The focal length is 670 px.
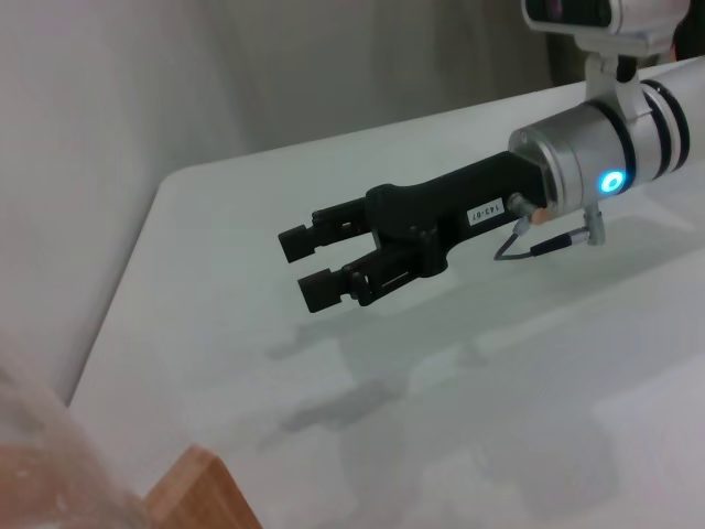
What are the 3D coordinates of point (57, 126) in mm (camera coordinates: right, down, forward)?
(-217, -107, 514)

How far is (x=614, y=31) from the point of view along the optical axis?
0.988 feet

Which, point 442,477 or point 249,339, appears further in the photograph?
point 249,339

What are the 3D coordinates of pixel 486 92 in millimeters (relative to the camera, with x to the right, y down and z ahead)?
(205, -254, 977)

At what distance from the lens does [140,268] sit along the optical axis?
0.562m

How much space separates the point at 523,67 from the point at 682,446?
29.18 inches

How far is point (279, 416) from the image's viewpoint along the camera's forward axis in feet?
1.331

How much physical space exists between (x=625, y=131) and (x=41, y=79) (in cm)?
40.4

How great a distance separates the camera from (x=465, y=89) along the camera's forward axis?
967 mm

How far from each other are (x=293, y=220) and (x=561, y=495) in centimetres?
30.8

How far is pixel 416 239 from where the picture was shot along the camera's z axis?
1.104 ft

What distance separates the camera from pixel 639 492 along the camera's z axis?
1.050 feet

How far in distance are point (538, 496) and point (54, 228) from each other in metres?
0.373

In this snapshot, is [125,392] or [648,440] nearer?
[648,440]

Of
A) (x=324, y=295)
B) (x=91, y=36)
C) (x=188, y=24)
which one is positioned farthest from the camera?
(x=188, y=24)

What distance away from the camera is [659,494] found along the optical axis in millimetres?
317

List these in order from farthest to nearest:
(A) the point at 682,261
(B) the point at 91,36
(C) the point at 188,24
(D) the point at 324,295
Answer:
(C) the point at 188,24, (B) the point at 91,36, (A) the point at 682,261, (D) the point at 324,295

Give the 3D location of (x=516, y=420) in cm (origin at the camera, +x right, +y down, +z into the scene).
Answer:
(9.3, 8.3, 36.4)

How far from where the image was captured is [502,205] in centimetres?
34.9

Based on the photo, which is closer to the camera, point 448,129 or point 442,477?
point 442,477

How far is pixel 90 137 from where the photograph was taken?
22.00 inches

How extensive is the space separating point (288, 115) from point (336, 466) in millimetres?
654

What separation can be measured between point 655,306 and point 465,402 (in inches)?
5.03
